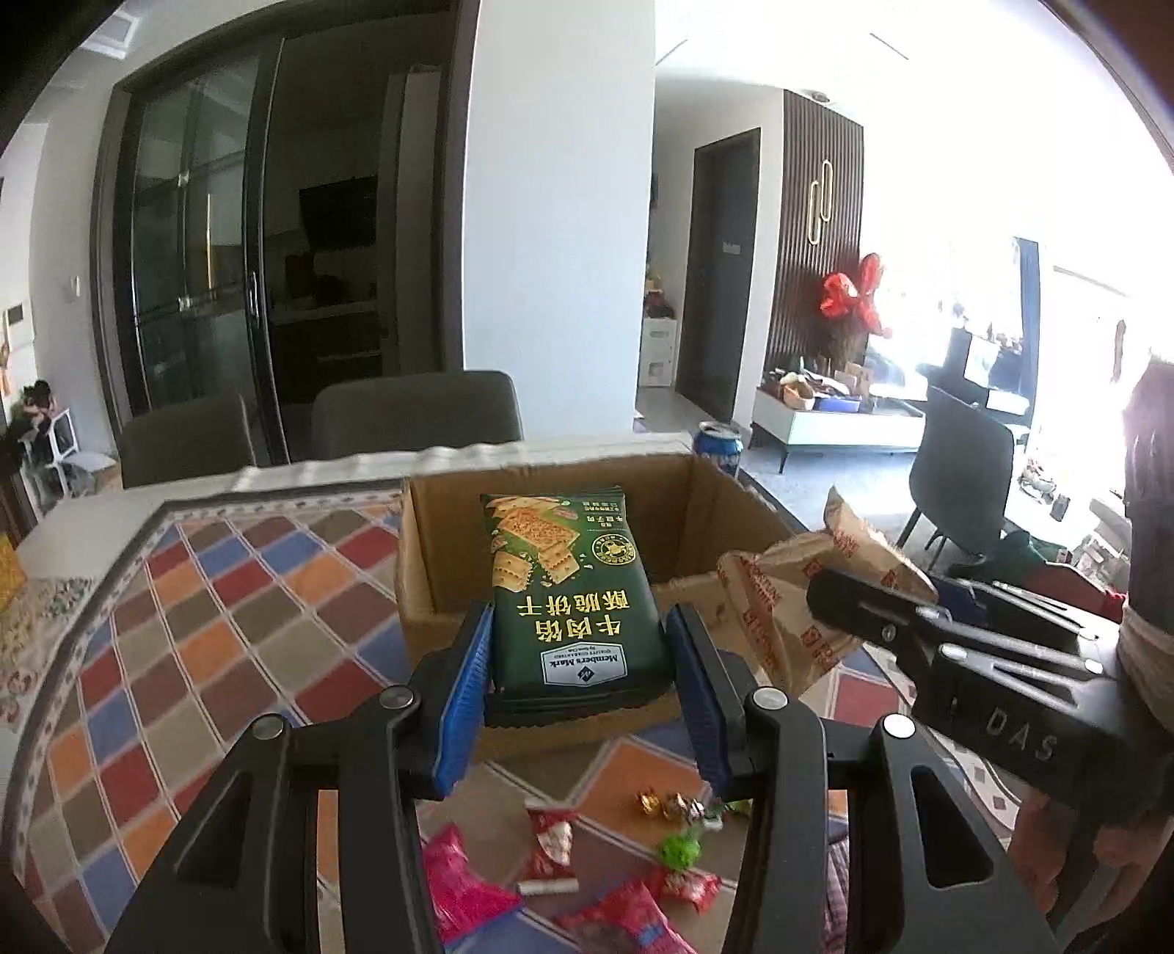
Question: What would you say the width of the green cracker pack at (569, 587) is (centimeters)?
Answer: I'd put it at 4.3 centimeters.

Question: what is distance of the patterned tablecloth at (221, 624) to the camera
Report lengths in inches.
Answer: Close to 13.3 inches.

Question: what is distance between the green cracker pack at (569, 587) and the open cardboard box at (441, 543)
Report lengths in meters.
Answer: About 0.234 meters, straight-line.

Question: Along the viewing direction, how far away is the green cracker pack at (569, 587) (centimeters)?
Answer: 12.1 centimeters or so.

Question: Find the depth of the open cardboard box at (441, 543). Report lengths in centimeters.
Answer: Close to 33.1 centimeters.

